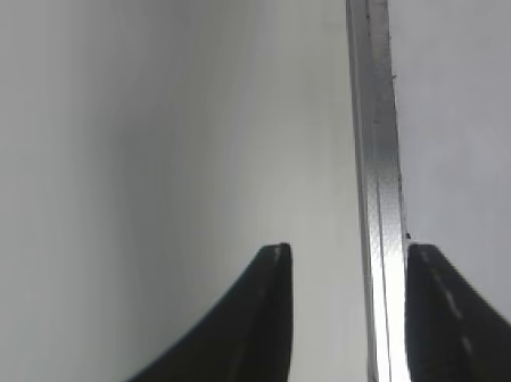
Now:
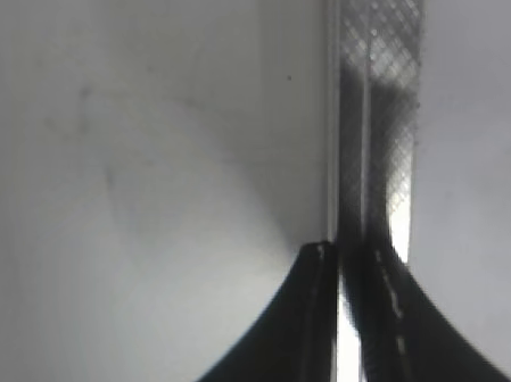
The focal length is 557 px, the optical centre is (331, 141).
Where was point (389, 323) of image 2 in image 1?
on the gripper
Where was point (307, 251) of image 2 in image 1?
on the gripper
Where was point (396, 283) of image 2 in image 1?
on the gripper
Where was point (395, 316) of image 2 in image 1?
on the gripper
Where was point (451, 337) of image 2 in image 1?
on the gripper
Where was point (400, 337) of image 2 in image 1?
on the gripper
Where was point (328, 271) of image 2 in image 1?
on the gripper
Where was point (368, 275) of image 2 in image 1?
on the gripper
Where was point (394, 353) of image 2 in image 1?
on the gripper
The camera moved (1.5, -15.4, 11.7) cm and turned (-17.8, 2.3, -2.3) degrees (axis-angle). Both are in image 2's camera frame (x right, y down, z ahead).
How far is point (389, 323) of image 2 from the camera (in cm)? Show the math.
Match in image 1: it moves with the camera, so can't triangulate
Depth ~ 8.7 cm
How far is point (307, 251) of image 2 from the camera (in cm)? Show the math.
Match in image 1: it moves with the camera, so can't triangulate
Depth ~ 11.1 cm
